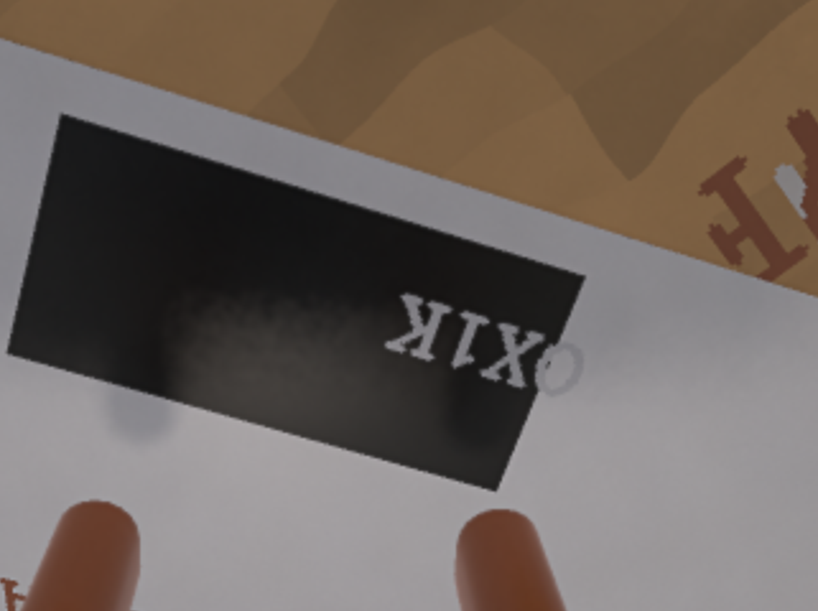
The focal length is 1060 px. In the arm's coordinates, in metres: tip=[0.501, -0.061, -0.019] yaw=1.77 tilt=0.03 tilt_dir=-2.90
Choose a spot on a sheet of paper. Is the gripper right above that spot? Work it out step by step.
Sheet of paper: pixel (286, 462)
Where the gripper would land: (301, 450)
Offset right in the picture ≈ -0.003 m
Offset up in the picture ≈ -0.003 m
Picture right, in the arm's axes = (cos(yaw), sin(yaw)) = (cos(1.77), sin(1.77)) = (-0.198, 0.980)
Picture up, in the arm's axes = (-sin(yaw), cos(yaw)) = (-0.980, -0.198)
Move = offset right × picture right + offset up × picture up = -0.003 × (-0.198, 0.980) + (-0.003) × (-0.980, -0.198) = (0.004, -0.002) m
New position = tip + move = (0.501, -0.061) + (0.004, -0.002) = (0.505, -0.063) m
Length of the move = √(0.004² + (-0.002)²) = 0.004 m
Lined up (within 0.02 m)? 0.004 < 0.02, so yes
